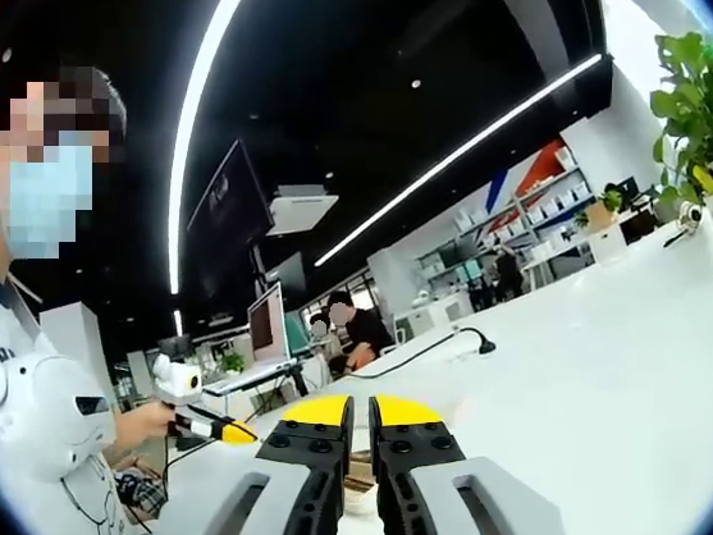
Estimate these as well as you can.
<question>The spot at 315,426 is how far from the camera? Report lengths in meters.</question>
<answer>0.08 m</answer>
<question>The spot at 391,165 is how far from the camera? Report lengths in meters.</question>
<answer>3.69 m</answer>
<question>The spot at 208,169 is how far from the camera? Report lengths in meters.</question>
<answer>2.50 m</answer>
